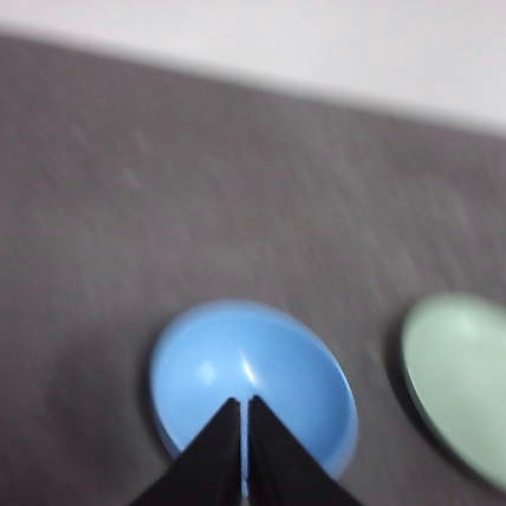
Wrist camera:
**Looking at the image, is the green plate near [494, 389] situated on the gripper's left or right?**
Should be right.

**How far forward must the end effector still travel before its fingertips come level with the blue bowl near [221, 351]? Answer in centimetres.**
About 24.3 cm.

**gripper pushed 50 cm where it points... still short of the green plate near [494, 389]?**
no

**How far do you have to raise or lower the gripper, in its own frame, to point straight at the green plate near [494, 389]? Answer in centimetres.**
It's 18.8 cm down in the gripper's frame.

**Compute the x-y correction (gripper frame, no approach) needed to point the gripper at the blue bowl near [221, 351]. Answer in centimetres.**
Move 1.8 cm to the left and 11.2 cm down.

